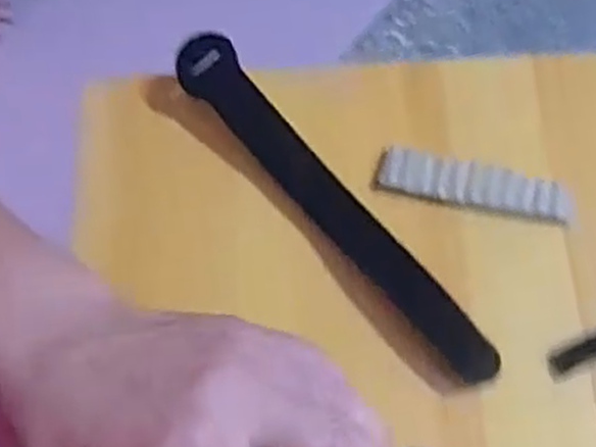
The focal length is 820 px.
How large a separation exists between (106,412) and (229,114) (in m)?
0.16

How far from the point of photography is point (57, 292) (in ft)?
0.96

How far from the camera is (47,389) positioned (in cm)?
26.7

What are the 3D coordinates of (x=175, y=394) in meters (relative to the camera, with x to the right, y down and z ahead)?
(-0.038, 0.053, 0.260)

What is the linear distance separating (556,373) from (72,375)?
0.627 ft

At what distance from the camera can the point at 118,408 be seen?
0.851ft

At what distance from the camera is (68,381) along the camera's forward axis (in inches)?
10.55

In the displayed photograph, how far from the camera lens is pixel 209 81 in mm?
373

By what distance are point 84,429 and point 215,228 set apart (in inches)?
5.42

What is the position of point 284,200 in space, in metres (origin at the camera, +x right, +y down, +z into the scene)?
(-0.005, -0.010, 0.374)

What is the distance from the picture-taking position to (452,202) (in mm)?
361

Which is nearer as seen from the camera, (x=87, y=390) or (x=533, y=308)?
(x=87, y=390)

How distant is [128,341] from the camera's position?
0.915 ft

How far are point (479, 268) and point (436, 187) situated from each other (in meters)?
0.04

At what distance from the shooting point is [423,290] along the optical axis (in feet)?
1.15

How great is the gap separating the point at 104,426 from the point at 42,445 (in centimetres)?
2.2

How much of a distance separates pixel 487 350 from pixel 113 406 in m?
0.15

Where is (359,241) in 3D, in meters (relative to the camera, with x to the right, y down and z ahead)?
(0.028, 0.008, 0.362)

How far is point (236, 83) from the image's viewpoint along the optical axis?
371 millimetres
